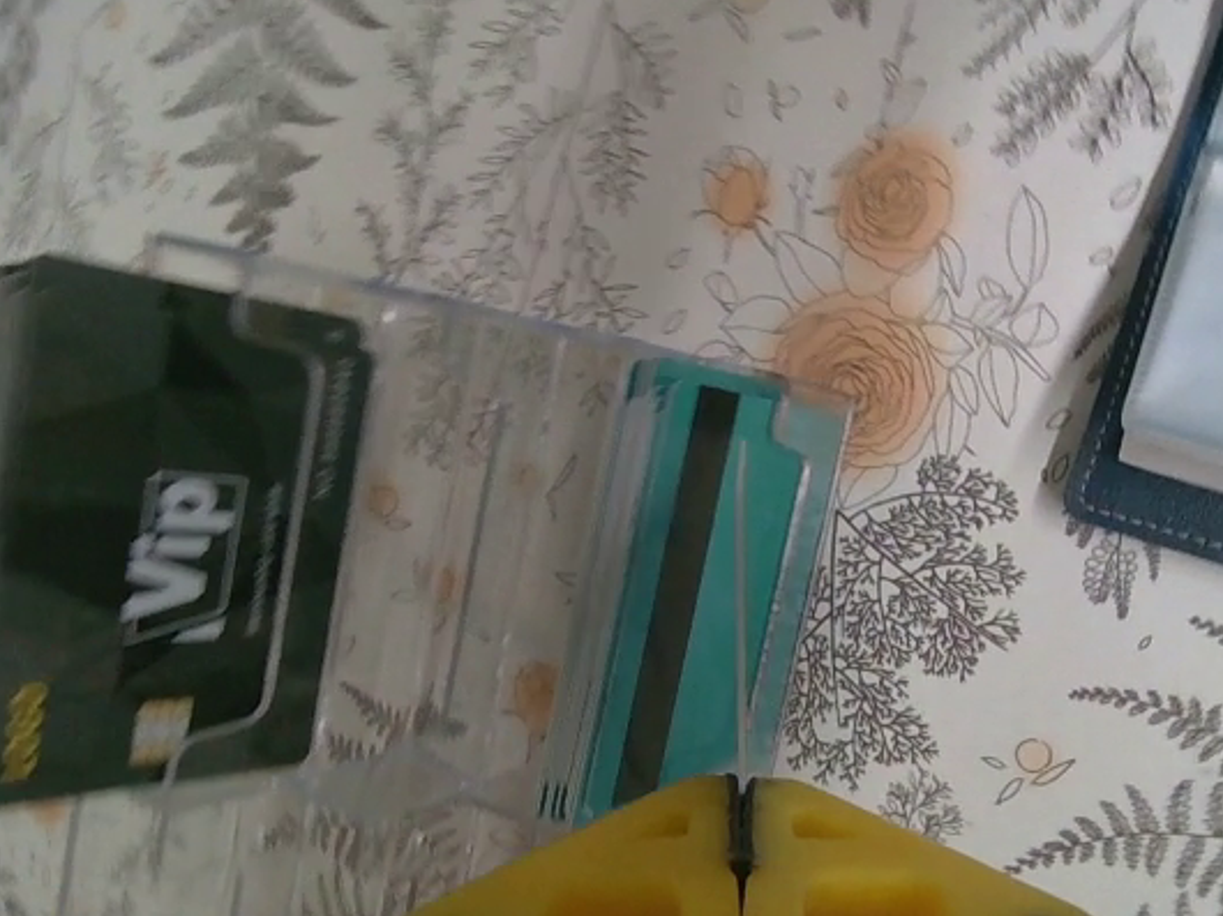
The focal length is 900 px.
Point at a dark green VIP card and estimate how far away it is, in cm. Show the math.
Pixel: (174, 425)
Endpoints: (174, 284), (174, 760)
Size in the image = 760 - 284 = 476 px
Actual size ≈ 8.5 cm
Depth = focal length × actual size / size in the image = 900 × 8.5 / 476 = 16.1 cm
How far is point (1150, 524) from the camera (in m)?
0.174
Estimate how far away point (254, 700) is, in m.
0.170
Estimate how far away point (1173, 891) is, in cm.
18.2
